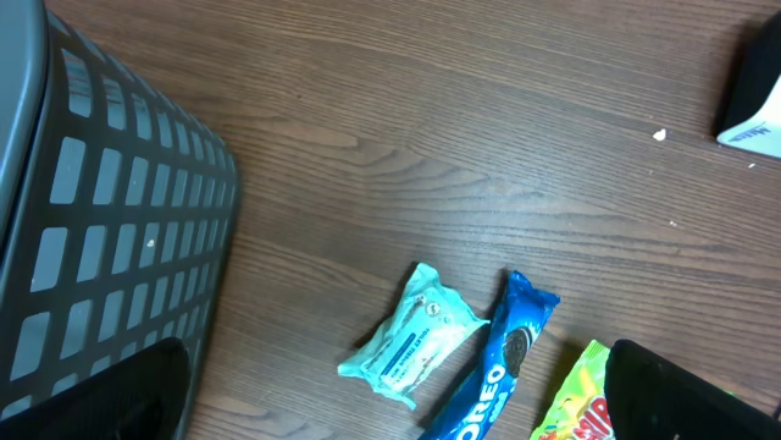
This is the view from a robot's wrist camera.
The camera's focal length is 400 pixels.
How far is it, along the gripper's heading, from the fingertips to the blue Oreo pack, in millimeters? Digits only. 161
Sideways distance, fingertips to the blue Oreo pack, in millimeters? 64 to the right
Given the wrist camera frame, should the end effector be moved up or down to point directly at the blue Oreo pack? down
